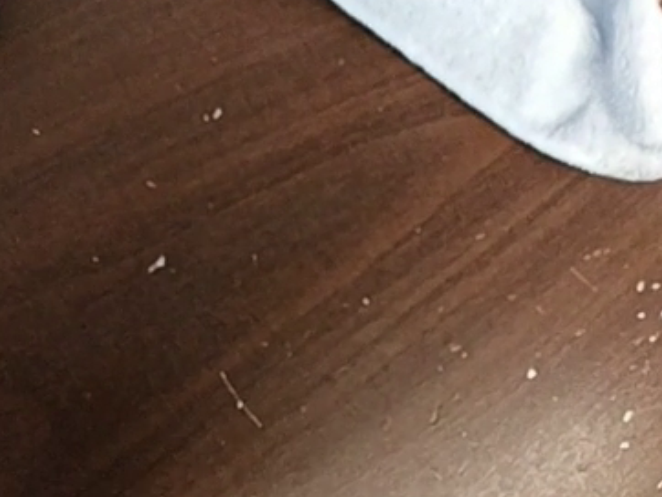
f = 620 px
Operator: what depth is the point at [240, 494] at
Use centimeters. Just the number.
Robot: 16
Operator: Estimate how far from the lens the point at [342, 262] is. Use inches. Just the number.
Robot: 7
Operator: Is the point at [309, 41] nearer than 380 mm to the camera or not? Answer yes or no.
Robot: yes
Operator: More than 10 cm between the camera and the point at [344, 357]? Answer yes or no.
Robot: yes
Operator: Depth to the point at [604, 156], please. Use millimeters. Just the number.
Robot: 191
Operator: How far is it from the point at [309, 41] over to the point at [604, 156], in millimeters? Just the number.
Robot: 104
